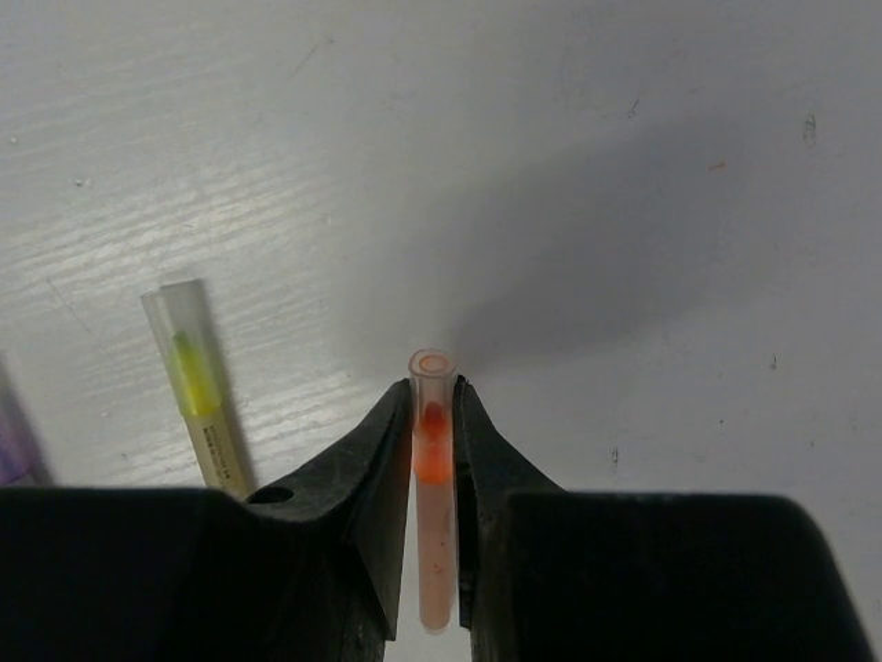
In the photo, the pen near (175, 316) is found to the left of the gripper.
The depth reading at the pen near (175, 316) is 6.4 inches.
